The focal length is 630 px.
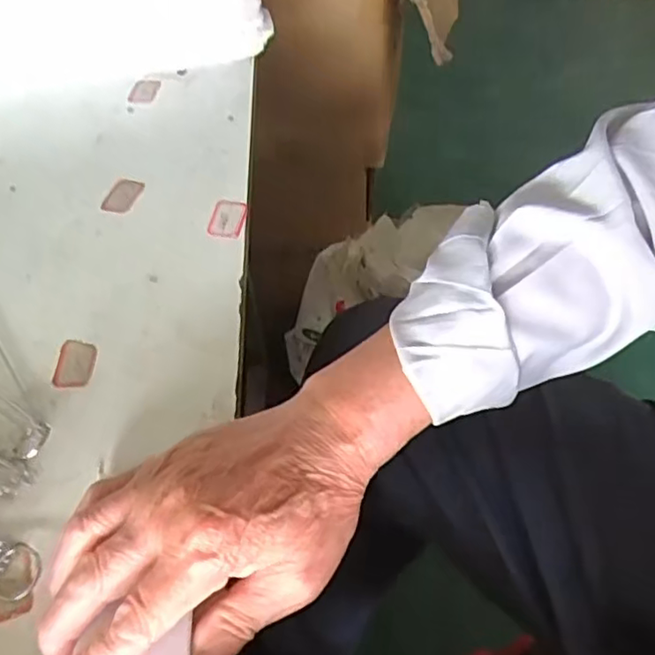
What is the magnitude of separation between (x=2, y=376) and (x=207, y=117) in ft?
0.93

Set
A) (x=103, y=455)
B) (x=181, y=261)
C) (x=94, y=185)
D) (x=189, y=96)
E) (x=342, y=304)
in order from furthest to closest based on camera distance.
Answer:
(x=342, y=304) → (x=189, y=96) → (x=94, y=185) → (x=181, y=261) → (x=103, y=455)

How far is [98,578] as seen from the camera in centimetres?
26.3

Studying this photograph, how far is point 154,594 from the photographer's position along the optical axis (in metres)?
0.25

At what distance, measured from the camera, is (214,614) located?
0.27 meters

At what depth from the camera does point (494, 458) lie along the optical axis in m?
0.40

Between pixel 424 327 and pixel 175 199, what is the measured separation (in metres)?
0.26

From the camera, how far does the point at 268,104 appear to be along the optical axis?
0.81m

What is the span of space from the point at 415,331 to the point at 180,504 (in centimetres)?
13.6

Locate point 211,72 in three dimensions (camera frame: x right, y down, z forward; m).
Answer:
(-0.106, -0.234, 0.587)

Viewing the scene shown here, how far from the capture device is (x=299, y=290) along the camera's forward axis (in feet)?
3.60

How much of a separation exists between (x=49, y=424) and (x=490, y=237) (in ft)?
0.87

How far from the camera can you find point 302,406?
1.019 ft

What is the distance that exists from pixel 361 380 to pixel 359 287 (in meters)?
0.44

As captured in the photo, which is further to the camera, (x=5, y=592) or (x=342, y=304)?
(x=342, y=304)

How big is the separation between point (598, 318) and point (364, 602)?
0.40 m

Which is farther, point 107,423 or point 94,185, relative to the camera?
point 94,185

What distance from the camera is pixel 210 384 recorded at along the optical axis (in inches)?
14.71

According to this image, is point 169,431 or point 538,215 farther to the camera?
point 169,431

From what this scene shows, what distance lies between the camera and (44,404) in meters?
0.37

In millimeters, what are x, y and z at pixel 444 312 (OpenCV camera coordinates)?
(58, -7, 308)

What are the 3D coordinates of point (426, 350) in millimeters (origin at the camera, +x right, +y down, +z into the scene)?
(48, 11, 300)

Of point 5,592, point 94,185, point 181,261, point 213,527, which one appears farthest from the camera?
point 94,185
